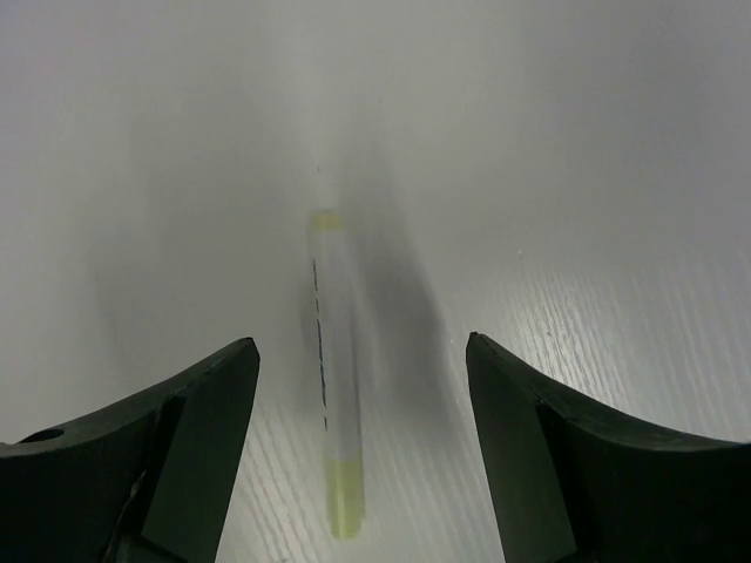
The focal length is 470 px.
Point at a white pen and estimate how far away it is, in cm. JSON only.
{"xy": [345, 495], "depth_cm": 18.1}
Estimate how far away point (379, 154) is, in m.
0.179
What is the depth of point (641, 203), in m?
0.173
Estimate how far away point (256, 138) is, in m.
0.183
